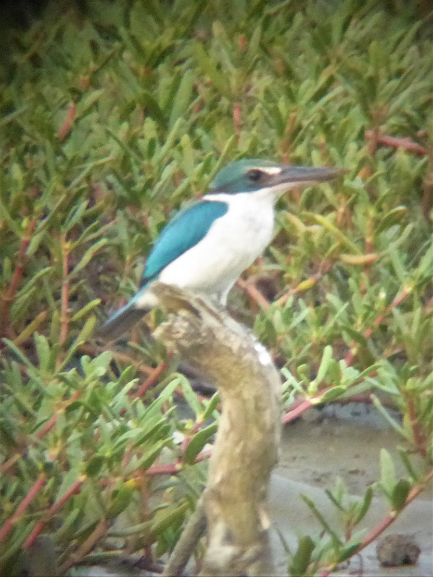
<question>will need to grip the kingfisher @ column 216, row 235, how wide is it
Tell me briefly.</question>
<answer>2.3 inches</answer>
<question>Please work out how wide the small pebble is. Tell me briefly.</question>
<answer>Roughly 1.2 inches.</answer>
